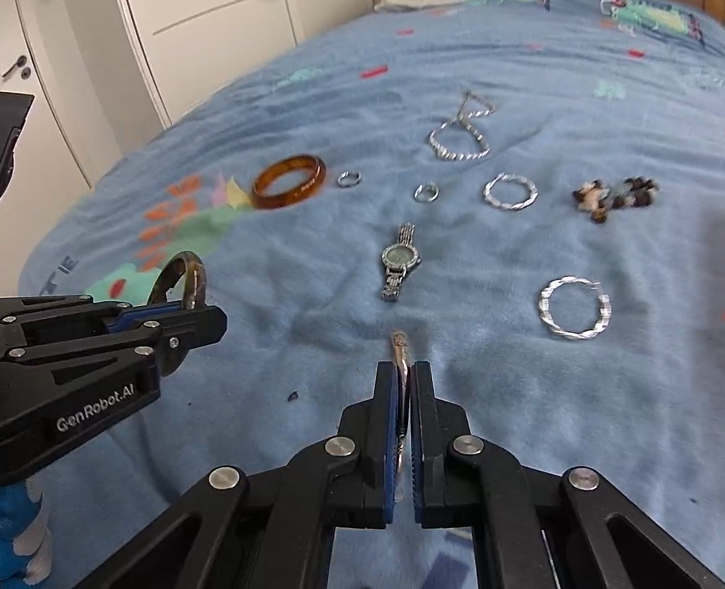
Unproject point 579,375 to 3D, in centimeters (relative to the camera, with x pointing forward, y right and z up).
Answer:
(15.8, 10.5, -4.1)

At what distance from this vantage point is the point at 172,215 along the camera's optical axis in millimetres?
365

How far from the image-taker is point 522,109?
0.335 meters

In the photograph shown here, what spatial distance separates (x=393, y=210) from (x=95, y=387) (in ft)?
0.768

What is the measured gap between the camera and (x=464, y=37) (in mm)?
606

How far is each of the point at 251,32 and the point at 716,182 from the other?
1496mm

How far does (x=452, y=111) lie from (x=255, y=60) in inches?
48.26

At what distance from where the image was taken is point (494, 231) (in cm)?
23.3

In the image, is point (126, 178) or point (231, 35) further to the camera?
point (231, 35)

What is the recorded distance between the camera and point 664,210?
8.10 inches

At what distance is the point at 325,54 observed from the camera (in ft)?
2.301

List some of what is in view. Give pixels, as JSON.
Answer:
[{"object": "thin silver bangle", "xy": [401, 345]}]

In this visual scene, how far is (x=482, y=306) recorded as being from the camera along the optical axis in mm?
201

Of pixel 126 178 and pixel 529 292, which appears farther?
pixel 126 178

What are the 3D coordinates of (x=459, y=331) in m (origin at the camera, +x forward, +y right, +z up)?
(0.196, 0.052, -0.020)

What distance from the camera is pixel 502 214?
0.241m

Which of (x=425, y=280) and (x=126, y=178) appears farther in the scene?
(x=126, y=178)

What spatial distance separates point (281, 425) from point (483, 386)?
107 millimetres
